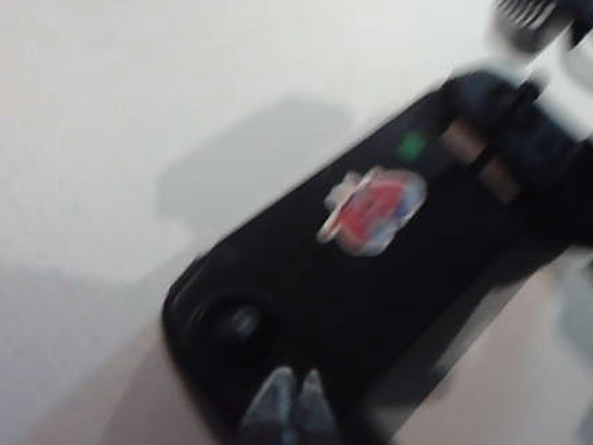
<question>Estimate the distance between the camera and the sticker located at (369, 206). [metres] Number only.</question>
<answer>0.267</answer>
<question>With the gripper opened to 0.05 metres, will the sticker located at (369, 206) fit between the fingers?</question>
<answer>Yes</answer>
